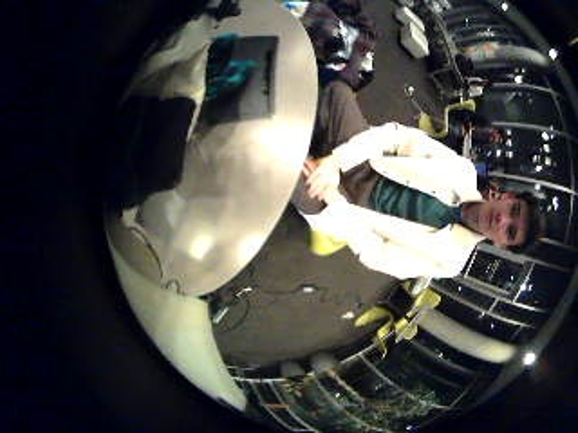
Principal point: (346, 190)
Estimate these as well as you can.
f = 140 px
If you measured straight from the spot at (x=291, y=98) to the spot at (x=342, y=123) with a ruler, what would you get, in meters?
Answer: 0.274 meters
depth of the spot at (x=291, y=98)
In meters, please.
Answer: 0.233 meters
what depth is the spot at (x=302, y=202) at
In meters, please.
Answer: 0.459 meters
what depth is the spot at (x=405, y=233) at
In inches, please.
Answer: 16.9 inches
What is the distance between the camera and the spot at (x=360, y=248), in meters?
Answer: 0.442 meters
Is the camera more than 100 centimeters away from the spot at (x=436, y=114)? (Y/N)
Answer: Y
